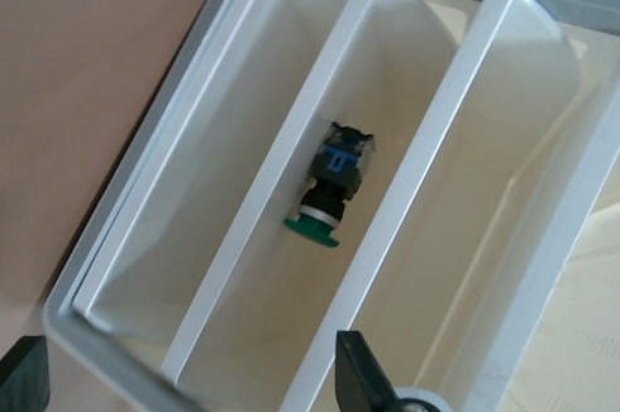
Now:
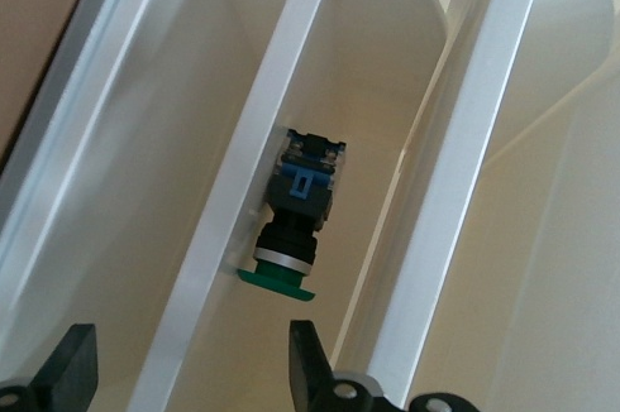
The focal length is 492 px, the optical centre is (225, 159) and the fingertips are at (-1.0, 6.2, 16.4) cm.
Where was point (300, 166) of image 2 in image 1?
[337, 149]
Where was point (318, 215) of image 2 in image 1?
[347, 186]
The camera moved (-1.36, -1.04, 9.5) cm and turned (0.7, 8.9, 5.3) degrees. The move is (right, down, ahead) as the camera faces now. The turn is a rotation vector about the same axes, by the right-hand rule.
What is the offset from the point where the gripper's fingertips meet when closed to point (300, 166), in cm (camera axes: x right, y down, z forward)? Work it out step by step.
Match in image 1: (337, 149)
Lens distortion: small
Without the rotation = (337, 149) rotated by (-0.7, -8.9, -5.3) degrees = (258, 149)
Parallax in x = 258 − 300 = -42 px
Pixels from centre = 258 − 225 = 33 px
Depth = (focal length × move right − pixels from centre × move ahead) / parallax = (492 × (-1.36) − 33 × 9.5) / (-42) = (-669.12 − 313.5) / (-42) = -982.62 / (-42) = 23.4 cm
Right of the camera = (x − centre x) × depth / focal length = (300 − 225) × 23.4 / 492 = 3.6 cm
Down from the camera = (y − centre y) × depth / focal length = (166 − 159) × 23.4 / 492 = 0.3 cm
Offset = (right, down, depth) − fingertips = (3.6, 0.3, 23.4) − (-1.0, 6.2, 16.4) = (4.6, -5.9, 7.0) cm
Between the fingers? no
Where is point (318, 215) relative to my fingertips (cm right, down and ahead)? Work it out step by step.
Match in image 1: (347, 186)
Lens distortion: small
Without the rotation = (347, 186) rotated by (-0.7, -8.9, -5.3) degrees = (271, 184)
Parallax in x = 271 − 318 = -47 px
Pixels from centre = 271 − 225 = 46 px
Depth = (focal length × move right − pixels from centre × move ahead) / parallax = (492 × (-1.36) − 46 × 9.5) / (-47) = (-669.12 − 437) / (-47) = -1106.12 / (-47) = 23.5 cm
Right of the camera = (x − centre x) × depth / focal length = (318 − 225) × 23.5 / 492 = 4.4 cm
Down from the camera = (y − centre y) × depth / focal length = (215 − 159) × 23.5 / 492 = 2.7 cm
Offset = (right, down, depth) − fingertips = (4.4, 2.7, 23.5) − (-1.0, 6.2, 16.4) = (5.4, -3.5, 7.1) cm
Between the fingers? no
